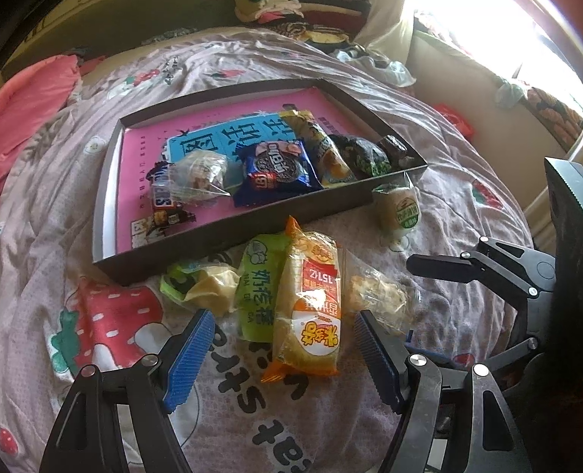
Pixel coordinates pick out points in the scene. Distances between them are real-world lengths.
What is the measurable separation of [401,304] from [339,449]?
10.4cm

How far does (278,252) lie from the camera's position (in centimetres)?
15.6

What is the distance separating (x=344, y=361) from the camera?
132mm

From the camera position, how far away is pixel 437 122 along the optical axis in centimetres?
32.2

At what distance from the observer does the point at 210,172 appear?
15.0 cm

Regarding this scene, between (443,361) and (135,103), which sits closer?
(443,361)

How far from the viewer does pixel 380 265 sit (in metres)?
0.174

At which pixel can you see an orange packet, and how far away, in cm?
[310,306], 11.9 cm

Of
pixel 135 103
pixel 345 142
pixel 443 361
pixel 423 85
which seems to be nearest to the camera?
pixel 443 361

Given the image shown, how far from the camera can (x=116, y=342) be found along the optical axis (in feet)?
0.355

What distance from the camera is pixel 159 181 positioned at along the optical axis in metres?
0.142

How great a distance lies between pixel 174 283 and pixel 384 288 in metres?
0.136

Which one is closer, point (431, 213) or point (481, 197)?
point (431, 213)

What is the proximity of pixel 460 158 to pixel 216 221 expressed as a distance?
0.384 m

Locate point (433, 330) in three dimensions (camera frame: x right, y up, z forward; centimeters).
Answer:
(10.9, -6.9, 14.4)

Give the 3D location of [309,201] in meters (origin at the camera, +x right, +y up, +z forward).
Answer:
(0.013, 0.025, 0.163)

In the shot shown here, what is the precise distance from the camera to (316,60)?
47.3cm

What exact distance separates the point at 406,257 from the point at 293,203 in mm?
108
